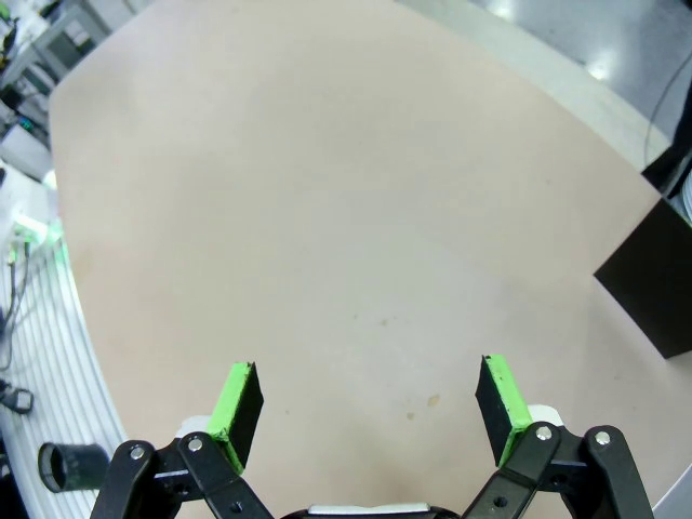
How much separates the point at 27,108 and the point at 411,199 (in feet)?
7.67

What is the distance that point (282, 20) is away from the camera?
0.53 m

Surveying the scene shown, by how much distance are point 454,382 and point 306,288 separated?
0.517ft

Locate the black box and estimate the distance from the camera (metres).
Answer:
[649,287], 0.238 metres

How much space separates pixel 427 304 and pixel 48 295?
751 millimetres

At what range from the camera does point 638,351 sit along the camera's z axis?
274 mm

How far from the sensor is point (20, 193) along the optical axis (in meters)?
0.61

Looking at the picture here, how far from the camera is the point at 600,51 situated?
1.47 meters

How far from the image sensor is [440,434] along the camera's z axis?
29.5 centimetres

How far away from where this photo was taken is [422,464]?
0.29m

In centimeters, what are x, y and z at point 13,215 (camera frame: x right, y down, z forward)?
(-69.8, -10.9, 60.6)

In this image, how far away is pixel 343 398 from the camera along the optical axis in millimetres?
323

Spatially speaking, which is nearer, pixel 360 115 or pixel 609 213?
pixel 609 213

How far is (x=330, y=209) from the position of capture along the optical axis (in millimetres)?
387

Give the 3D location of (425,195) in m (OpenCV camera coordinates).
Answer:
(0.076, -0.070, 0.369)

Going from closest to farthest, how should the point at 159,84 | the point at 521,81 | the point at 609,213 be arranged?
the point at 609,213, the point at 521,81, the point at 159,84

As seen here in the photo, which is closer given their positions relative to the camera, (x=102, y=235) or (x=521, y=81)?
(x=521, y=81)

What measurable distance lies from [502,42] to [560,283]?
1.74 m
